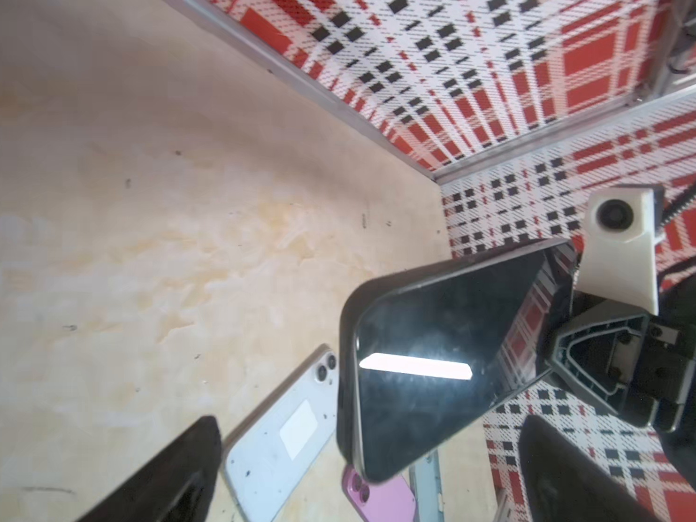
> Suppose the camera faces due south. Is the pale rectangular sticker at <300, 429> on the east or west side of the raised black phone at <429, 366>?
Options: east | west
east
> If the image were flipped so that up becomes down, which side of the pale rectangular sticker at <300, 429> would the raised black phone at <429, 366> be on, right or left?
Options: right | left
right
> If the two were slid sideways, each keeping its distance from the camera, until they overlapped in the picture, which of the pale rectangular sticker at <300, 429> or the raised black phone at <429, 366> would be partly hidden?
Options: the raised black phone | the pale rectangular sticker
the pale rectangular sticker
